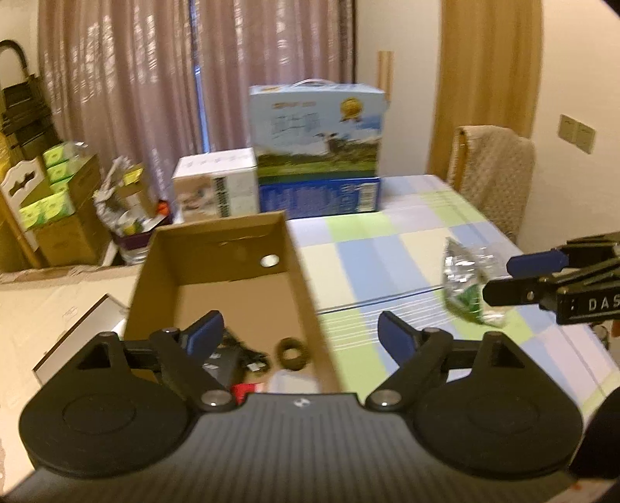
**Question:** Right or left: which direction should I push the brown cardboard box near 198,267 to widen its gap from the photo's centre line?
A: left
B: right
**Answer:** A

**Question:** To retreat from the brown cardboard box near 198,267, should a gripper at the image's centre head left or right in the picture?
A: left
B: right
**Answer:** B

